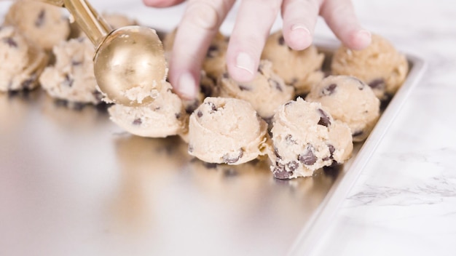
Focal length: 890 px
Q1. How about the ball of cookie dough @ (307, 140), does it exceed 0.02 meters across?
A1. yes

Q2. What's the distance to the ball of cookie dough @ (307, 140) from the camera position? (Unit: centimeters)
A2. 45.4 centimeters

